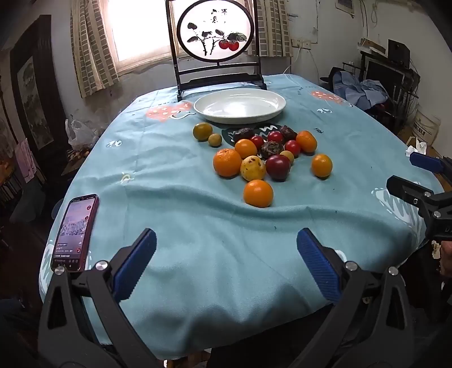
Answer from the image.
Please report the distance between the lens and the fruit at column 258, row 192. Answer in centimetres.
Approximately 21.4 cm.
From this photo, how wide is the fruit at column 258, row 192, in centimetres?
Around 3.9 cm across.
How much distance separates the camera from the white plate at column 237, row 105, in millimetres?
Close to 488 mm.
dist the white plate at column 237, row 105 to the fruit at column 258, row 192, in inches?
Around 14.3 in.
